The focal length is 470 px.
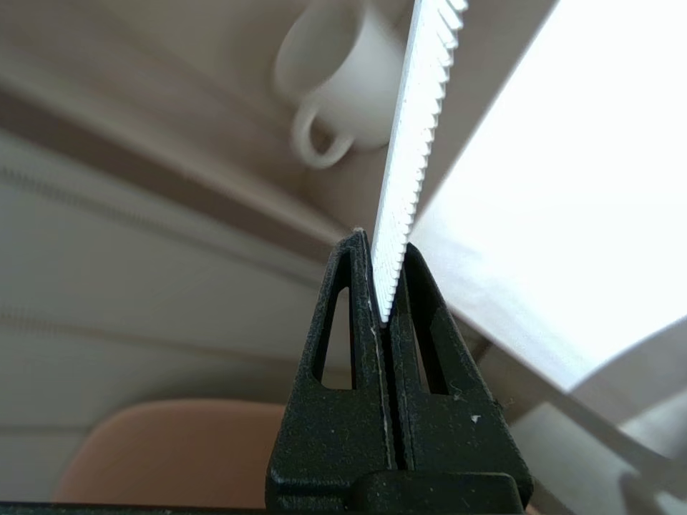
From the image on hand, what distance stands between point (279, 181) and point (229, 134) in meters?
0.068

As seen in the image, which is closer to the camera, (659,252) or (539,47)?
(659,252)

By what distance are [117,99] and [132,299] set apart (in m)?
0.179

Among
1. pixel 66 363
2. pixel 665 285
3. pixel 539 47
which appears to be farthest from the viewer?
pixel 66 363

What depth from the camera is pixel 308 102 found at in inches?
14.20

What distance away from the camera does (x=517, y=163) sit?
329 millimetres

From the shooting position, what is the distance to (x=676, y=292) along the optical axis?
263 mm

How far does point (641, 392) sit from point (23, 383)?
0.485 metres

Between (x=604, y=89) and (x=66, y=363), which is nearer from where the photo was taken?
(x=604, y=89)

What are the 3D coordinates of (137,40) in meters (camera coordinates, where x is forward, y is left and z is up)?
(0.324, 0.145, 0.153)

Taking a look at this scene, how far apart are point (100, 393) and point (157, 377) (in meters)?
0.057

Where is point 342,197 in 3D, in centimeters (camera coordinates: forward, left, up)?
(41.3, 0.0, 5.4)

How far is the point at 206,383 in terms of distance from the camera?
546mm

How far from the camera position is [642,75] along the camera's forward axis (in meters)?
0.297

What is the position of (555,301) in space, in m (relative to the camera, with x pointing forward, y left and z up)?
(0.294, -0.134, -0.027)

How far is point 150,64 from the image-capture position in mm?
332

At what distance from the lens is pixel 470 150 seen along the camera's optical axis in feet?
1.153

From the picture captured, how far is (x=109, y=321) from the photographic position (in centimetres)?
42.5

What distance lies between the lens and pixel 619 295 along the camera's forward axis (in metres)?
0.275

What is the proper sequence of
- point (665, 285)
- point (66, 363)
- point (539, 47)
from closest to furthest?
point (665, 285), point (539, 47), point (66, 363)

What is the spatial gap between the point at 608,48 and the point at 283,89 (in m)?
0.226

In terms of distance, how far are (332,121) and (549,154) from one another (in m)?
0.170

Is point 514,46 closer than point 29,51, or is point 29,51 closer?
point 29,51
